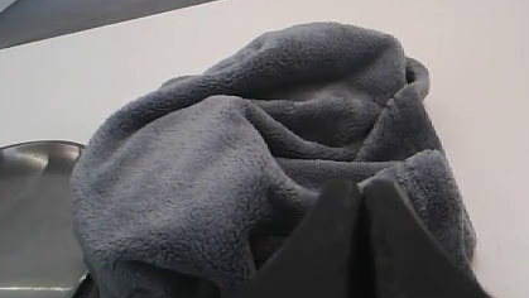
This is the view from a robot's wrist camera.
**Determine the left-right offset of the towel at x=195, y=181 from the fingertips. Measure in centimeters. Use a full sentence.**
To line the gripper up with the towel at x=195, y=181, it needs to move 5.8 cm left.

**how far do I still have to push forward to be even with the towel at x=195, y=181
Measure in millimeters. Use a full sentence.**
The approach depth from the fingertips to the towel at x=195, y=181 is about 100 mm.

